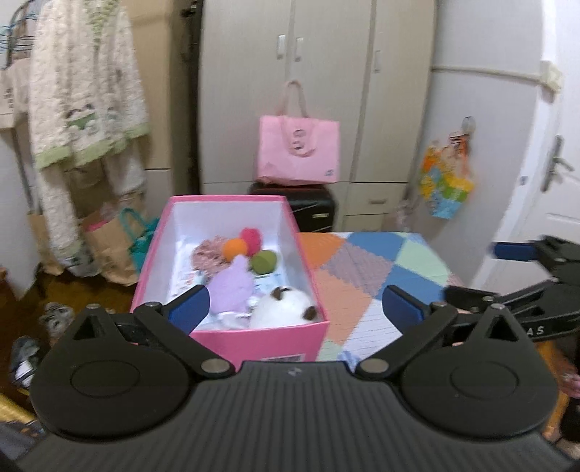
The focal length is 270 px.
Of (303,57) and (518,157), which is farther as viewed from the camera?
(303,57)

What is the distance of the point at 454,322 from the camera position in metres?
0.08

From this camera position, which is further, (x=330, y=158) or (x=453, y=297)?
(x=330, y=158)

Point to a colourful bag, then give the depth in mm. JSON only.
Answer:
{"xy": [447, 181], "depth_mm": 896}

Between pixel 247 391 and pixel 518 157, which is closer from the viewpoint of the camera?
pixel 247 391

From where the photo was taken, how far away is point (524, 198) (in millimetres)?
681

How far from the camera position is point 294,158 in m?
1.02

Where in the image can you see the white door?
(551, 163)

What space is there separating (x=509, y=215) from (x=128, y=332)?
3.377 feet

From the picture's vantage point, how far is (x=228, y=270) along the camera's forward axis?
37.2cm

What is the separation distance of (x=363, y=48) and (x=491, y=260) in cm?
99.7

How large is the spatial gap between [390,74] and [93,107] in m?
1.19

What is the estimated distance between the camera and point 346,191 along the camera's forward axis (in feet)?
4.27

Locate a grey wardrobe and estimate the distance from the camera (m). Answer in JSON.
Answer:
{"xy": [326, 72], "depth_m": 0.979}

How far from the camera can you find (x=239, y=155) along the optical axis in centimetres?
109.5

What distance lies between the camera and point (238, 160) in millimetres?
1106

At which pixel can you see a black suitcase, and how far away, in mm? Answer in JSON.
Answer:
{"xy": [311, 208], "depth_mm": 1034}

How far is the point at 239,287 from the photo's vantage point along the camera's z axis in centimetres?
34.9

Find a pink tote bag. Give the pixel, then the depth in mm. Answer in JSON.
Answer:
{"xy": [299, 149], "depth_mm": 1017}

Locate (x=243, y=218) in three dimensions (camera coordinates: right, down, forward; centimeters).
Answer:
(-9.0, -1.0, 48.8)

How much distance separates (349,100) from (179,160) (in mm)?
844

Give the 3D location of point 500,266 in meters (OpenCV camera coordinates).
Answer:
(0.825, 0.170, 0.836)

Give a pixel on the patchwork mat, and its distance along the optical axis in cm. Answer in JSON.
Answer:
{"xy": [366, 275], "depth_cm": 48.5}
